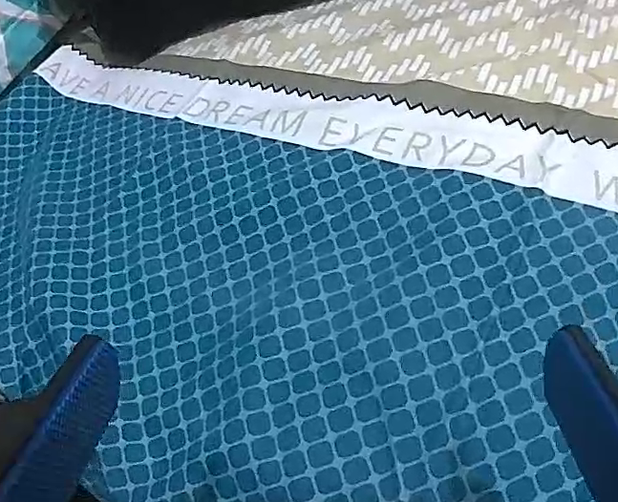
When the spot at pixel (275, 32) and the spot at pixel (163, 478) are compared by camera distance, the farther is the spot at pixel (275, 32).
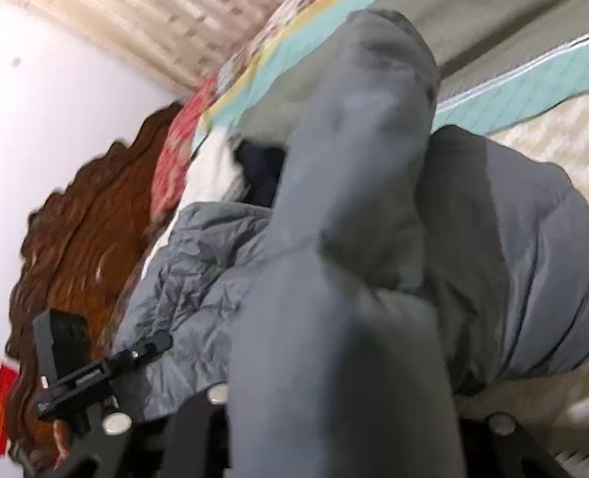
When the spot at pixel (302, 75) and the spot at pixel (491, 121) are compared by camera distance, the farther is the spot at pixel (302, 75).
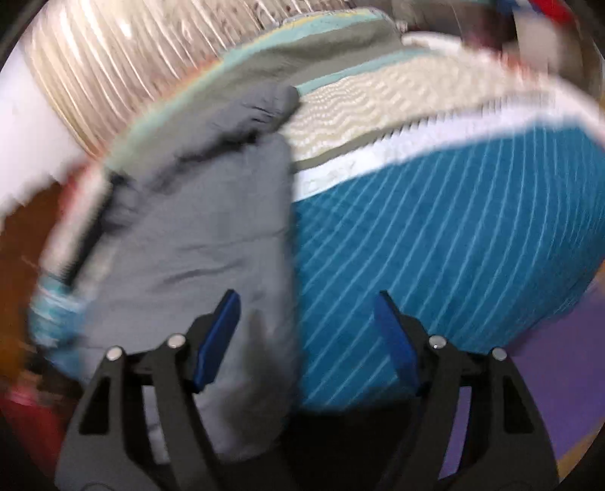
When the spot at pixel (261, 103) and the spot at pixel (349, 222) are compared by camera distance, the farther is the spot at pixel (261, 103).
